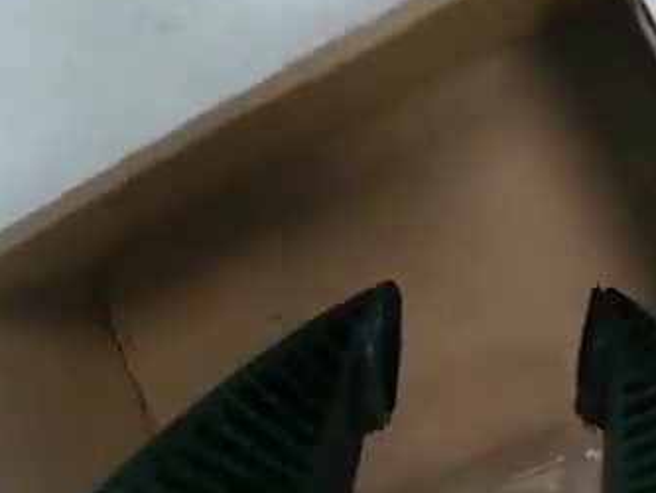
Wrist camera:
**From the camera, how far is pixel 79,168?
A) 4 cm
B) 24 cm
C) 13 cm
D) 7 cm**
B

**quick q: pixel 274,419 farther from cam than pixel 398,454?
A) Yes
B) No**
B

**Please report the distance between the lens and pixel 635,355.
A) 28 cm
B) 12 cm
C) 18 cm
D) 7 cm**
B

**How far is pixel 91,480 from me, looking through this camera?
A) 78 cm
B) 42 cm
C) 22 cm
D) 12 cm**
C

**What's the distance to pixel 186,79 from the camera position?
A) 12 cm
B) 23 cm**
B

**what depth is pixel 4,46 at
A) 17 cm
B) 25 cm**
B

